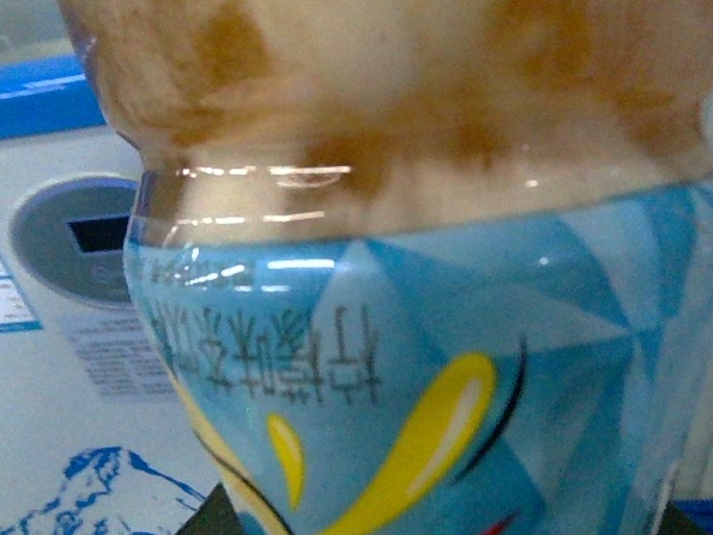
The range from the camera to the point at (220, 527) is 7.2 centimetres.
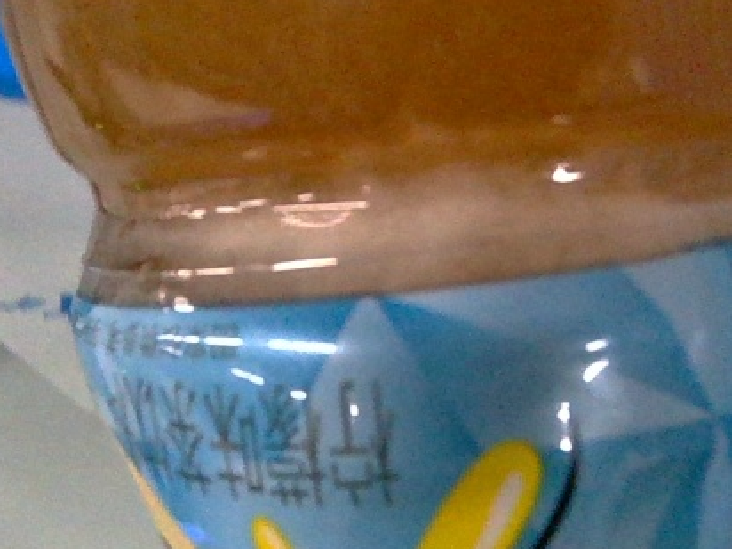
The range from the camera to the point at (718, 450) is 6.5 centimetres.
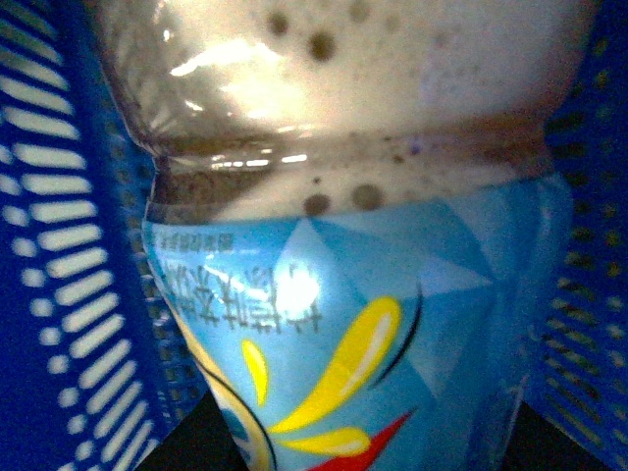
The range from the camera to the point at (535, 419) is 7.3 centimetres.
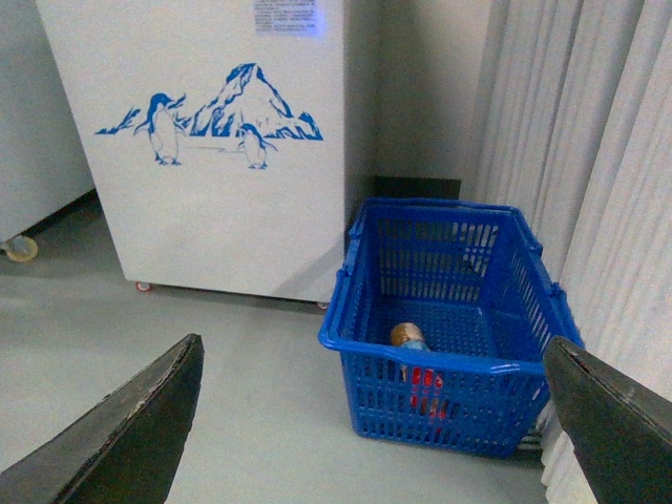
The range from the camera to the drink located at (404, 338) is 77.0 centimetres.
